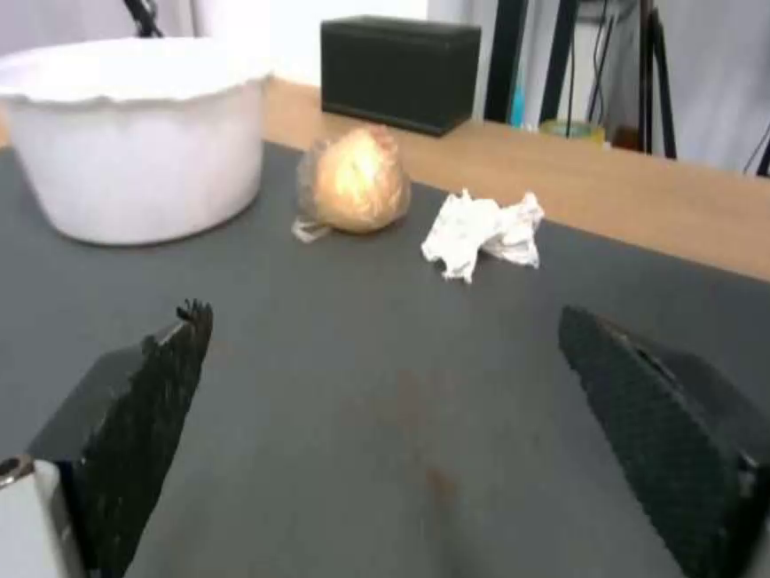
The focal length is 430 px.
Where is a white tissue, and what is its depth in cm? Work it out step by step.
Pixel: (468, 225)
Edges: (428, 234), (533, 239)
Size in the image = sqrt((533 - 428)^2 + (239 - 234)^2) = 105 px
True size ≈ 8.2 cm
Distance from the camera = focal length * true size / size in the image = 430 * 8.2 / 105 = 33.6 cm
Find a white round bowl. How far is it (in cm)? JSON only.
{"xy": [137, 134], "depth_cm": 29.6}
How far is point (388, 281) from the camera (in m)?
0.320
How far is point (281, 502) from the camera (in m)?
0.194
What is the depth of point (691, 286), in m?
0.326
